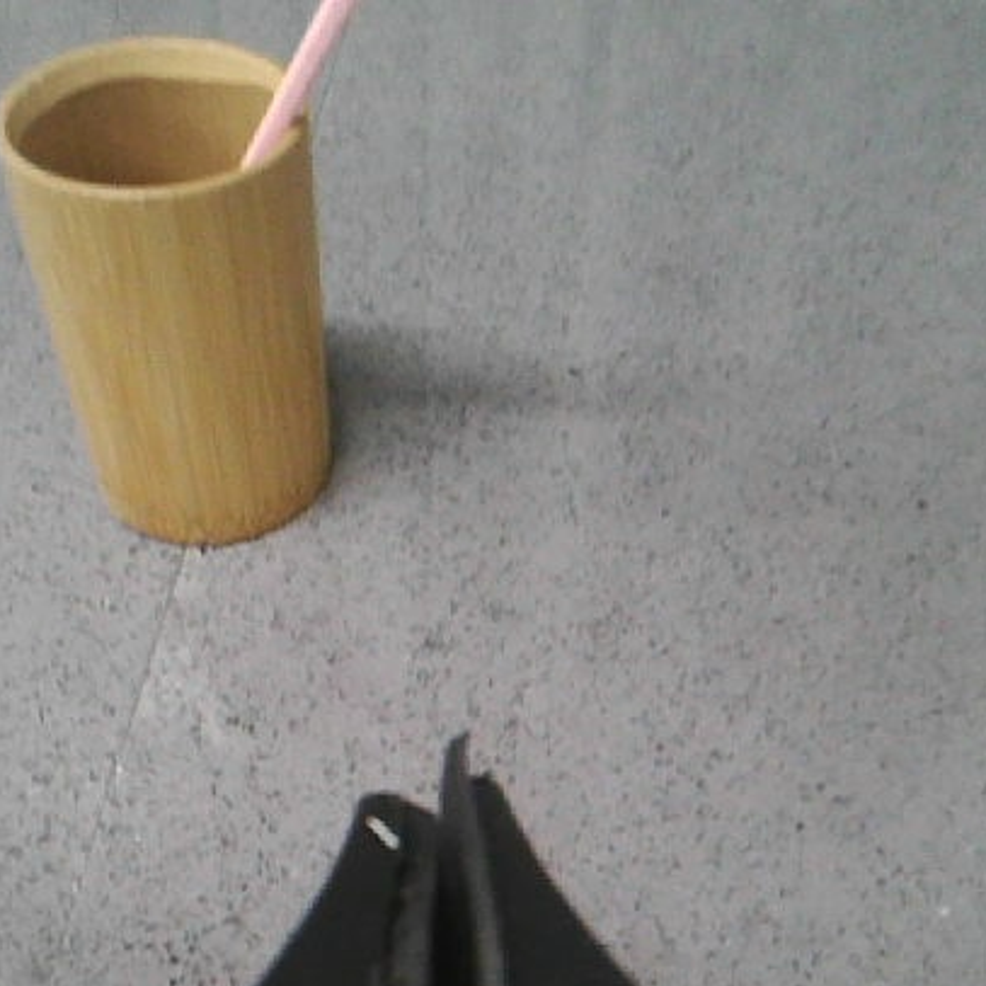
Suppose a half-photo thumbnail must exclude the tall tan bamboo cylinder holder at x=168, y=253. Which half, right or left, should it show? Right.
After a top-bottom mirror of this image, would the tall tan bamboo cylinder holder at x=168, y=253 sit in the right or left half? Left.
